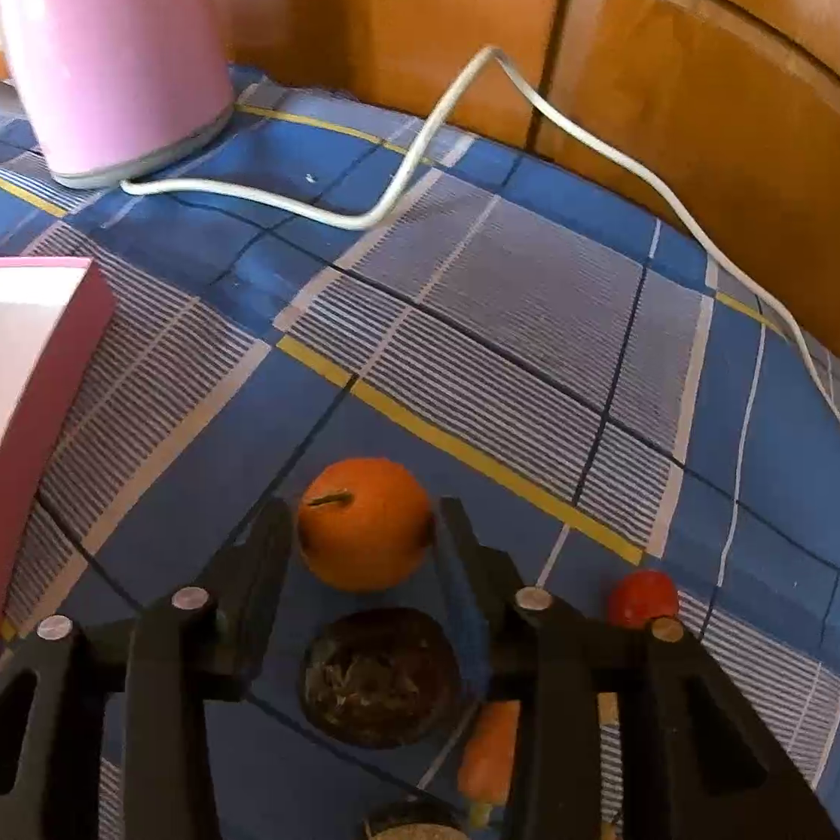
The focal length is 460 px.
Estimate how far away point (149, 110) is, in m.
0.215
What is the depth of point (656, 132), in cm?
21.6
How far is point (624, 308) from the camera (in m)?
0.200
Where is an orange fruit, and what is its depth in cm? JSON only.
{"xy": [364, 521], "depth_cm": 11.4}
